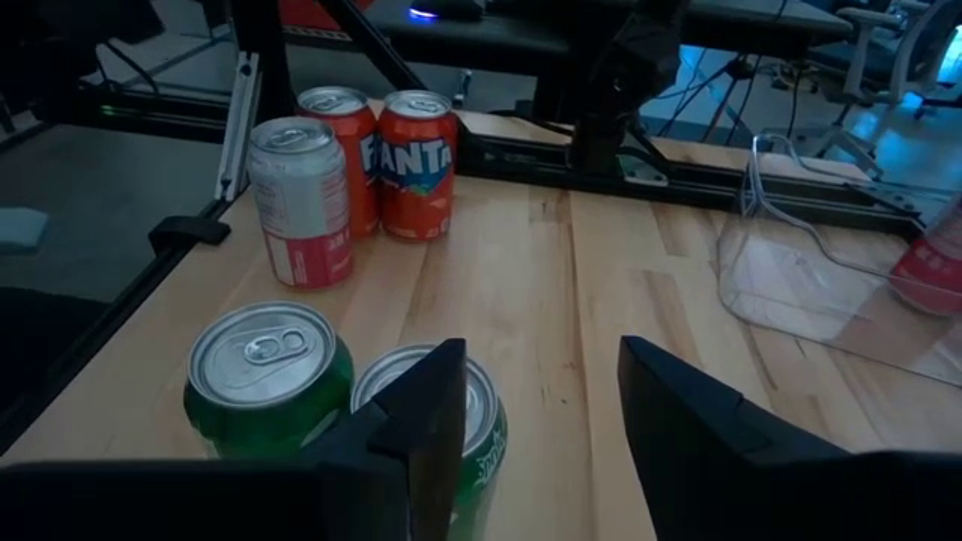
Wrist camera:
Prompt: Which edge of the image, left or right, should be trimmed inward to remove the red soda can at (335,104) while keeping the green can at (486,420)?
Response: Left.

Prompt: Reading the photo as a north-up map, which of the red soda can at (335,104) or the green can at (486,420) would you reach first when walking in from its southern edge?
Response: The green can.

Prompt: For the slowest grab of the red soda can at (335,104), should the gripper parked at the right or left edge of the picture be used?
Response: Right.

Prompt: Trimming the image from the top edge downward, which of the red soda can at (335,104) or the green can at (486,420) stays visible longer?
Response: The green can.

